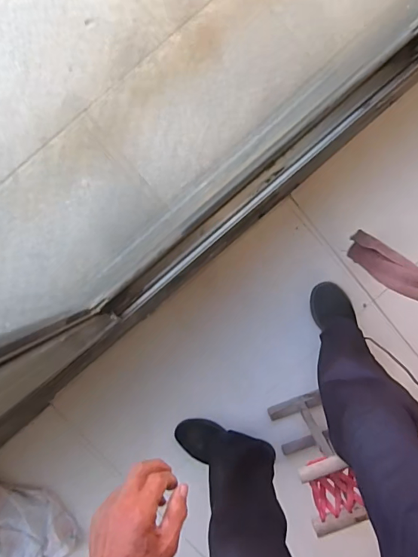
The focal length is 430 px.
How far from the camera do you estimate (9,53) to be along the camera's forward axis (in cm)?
117.4

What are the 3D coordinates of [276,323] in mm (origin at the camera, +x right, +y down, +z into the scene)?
(177, 119, 1098)

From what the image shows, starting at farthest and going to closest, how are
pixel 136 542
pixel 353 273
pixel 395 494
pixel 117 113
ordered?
pixel 117 113
pixel 353 273
pixel 395 494
pixel 136 542

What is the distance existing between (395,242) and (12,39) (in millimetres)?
1103

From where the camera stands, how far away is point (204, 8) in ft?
3.839

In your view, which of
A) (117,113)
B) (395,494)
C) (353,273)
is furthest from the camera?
(117,113)

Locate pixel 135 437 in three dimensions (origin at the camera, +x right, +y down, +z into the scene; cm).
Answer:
(-18.8, 41.0, 108.6)

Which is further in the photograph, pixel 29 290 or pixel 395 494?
pixel 29 290

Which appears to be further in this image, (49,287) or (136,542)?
(49,287)

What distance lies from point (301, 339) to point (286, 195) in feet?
1.206

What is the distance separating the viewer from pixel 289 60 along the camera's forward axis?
1.182 m

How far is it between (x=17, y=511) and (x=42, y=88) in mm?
1057

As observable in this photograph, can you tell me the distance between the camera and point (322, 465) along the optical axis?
725mm

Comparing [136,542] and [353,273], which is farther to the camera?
[353,273]

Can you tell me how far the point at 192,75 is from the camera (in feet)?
3.834

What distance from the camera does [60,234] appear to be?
1.198 metres

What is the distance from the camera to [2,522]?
1.015 m

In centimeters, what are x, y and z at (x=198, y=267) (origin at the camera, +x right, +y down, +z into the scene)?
(-2.5, -2.5, 107.3)

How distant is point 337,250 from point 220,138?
439 mm

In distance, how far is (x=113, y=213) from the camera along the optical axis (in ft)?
3.957

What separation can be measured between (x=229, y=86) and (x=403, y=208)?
555 mm

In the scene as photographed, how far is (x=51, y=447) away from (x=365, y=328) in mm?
867

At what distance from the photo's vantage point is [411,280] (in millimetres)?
708
